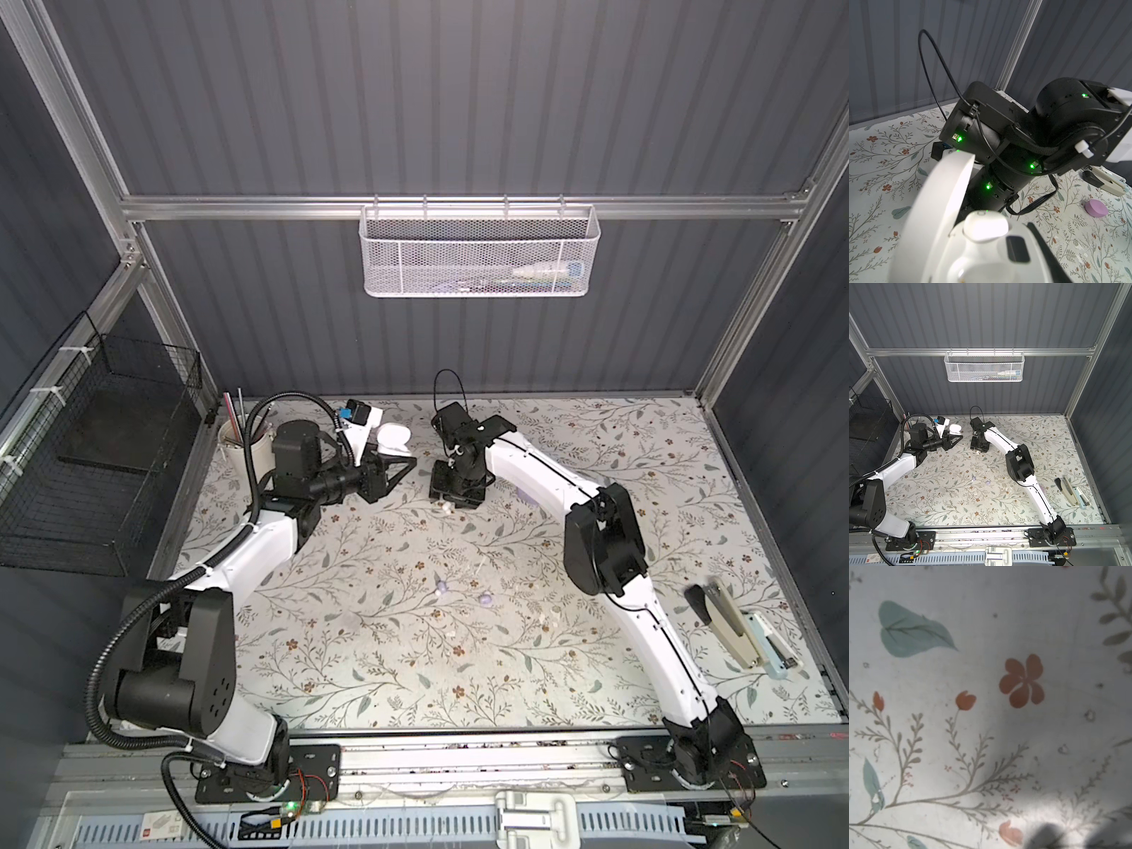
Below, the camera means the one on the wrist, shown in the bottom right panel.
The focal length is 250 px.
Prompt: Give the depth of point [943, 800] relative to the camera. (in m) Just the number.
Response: 0.111

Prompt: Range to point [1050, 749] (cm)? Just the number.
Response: 8.4

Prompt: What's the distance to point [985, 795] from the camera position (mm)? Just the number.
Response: 101

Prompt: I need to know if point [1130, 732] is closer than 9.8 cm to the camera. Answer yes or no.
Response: yes

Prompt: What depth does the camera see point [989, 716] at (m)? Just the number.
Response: 0.091

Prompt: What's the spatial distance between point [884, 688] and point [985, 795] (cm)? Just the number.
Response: 5.8

